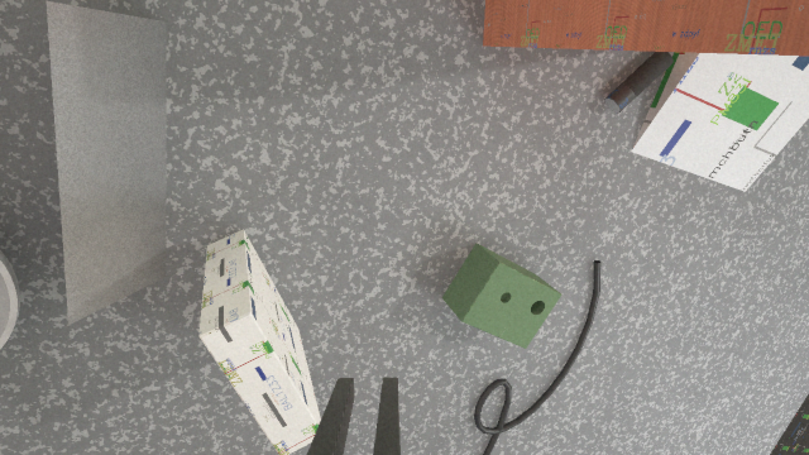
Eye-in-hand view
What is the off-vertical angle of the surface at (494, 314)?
90 degrees
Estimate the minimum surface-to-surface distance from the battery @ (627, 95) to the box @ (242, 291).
0.26 m
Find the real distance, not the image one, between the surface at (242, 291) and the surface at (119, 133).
0.10 m
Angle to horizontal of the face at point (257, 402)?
0 degrees
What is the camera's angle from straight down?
28 degrees
